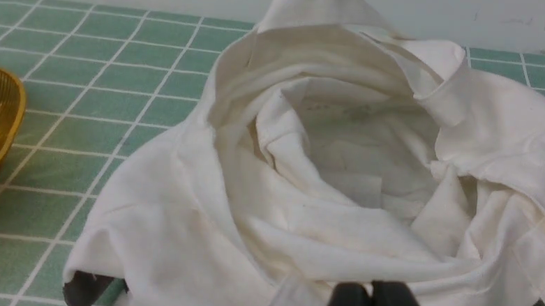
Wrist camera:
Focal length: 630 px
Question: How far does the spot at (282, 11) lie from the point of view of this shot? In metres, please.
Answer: 0.335 m.

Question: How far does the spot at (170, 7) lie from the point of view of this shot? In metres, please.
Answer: 0.572 m.

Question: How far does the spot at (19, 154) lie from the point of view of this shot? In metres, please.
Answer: 0.404 m.

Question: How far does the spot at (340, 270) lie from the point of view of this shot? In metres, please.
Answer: 0.273 m.

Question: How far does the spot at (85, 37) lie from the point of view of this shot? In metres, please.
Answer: 0.531 m.

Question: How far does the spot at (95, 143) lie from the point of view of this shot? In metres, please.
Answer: 0.417 m.

